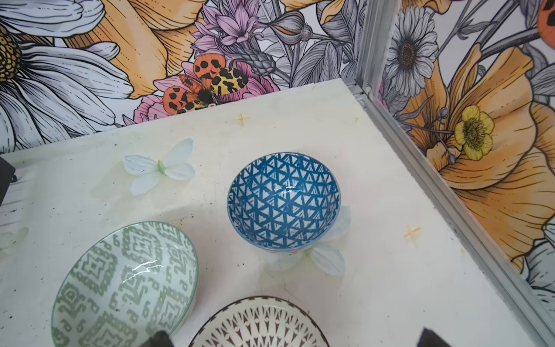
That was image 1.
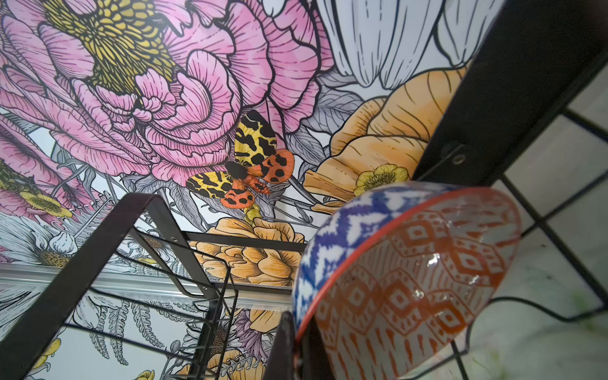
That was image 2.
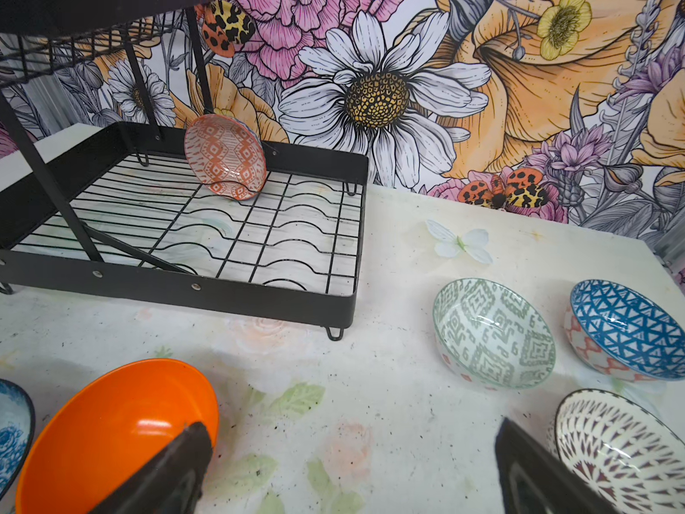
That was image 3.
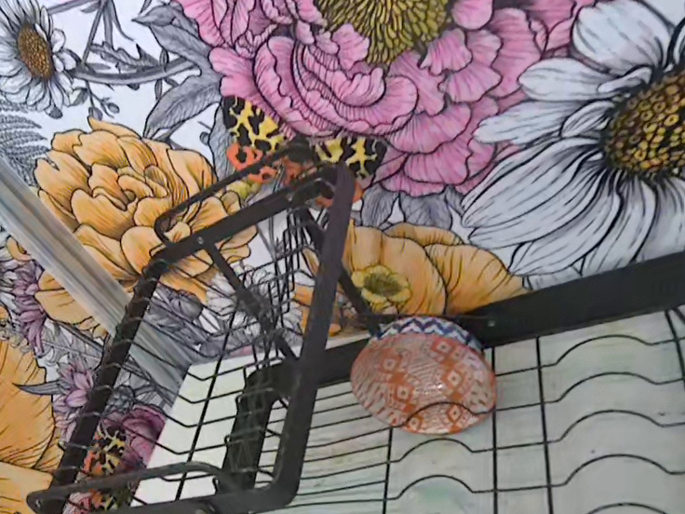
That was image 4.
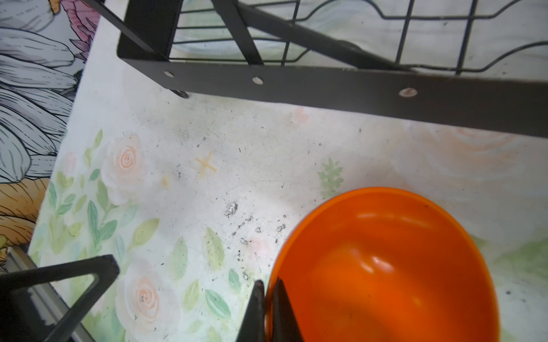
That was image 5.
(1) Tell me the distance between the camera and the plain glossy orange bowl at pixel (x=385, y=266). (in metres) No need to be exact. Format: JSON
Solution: {"result_m": 0.12}
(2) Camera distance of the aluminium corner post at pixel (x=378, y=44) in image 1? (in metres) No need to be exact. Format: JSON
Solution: {"result_m": 0.46}
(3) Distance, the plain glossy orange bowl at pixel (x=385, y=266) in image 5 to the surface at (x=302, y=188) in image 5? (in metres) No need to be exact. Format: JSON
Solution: {"result_m": 0.09}
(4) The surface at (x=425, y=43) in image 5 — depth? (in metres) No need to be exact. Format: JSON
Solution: {"result_m": 0.14}
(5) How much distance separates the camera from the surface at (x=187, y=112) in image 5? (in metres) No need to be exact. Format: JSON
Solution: {"result_m": 0.24}
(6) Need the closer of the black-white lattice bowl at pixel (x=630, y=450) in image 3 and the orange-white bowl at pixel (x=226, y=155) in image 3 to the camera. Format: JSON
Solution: {"result": "black-white lattice bowl"}
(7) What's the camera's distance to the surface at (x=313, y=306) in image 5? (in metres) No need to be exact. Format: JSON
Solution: {"result_m": 0.12}
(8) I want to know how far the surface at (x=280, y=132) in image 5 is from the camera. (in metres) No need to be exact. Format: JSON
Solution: {"result_m": 0.19}
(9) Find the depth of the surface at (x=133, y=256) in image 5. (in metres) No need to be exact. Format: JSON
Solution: {"result_m": 0.25}
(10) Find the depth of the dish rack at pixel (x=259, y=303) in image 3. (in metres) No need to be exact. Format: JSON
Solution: {"result_m": 0.29}
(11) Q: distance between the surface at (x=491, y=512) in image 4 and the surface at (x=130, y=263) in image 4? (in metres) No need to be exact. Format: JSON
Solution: {"result_m": 0.52}
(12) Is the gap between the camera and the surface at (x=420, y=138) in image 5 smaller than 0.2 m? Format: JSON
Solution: {"result": true}
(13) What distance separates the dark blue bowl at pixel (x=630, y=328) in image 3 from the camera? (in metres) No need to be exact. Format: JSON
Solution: {"result_m": 0.33}
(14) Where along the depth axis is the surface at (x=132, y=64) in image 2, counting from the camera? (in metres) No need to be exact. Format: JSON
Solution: {"result_m": 0.18}
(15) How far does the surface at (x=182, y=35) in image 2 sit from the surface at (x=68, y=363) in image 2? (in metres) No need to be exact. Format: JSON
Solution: {"result_m": 0.63}
